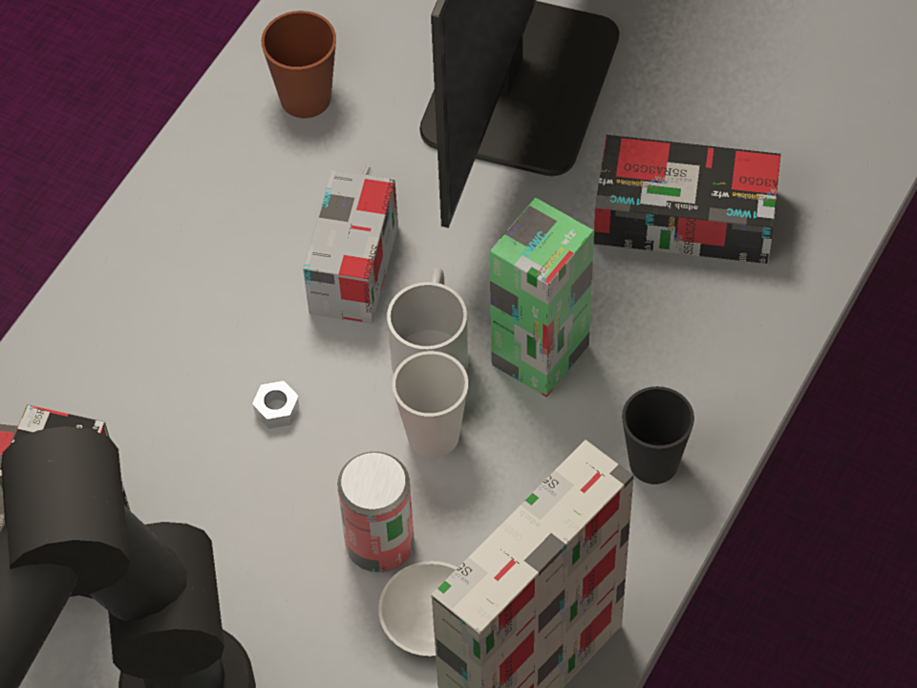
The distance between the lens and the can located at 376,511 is 220 cm.
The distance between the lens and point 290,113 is 259 cm.
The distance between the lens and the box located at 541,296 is 225 cm.
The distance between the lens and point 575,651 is 219 cm.
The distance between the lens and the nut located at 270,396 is 239 cm.
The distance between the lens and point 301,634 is 226 cm.
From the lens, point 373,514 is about 220 cm away.
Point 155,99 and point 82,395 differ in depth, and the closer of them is point 82,395.
